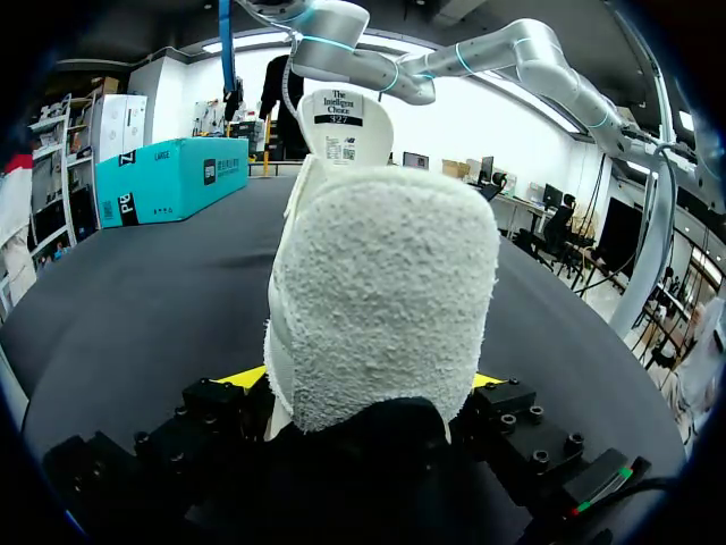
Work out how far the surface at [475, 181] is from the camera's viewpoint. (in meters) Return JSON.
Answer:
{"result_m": 2.887}
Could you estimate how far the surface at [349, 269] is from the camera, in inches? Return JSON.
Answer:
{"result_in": 1.9}
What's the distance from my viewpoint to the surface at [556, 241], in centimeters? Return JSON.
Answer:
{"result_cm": 217.5}
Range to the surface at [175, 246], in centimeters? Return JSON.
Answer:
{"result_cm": 25.4}
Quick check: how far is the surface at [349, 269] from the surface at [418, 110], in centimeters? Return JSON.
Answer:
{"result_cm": 347.0}
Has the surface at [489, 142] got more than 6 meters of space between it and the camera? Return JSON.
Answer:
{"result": false}
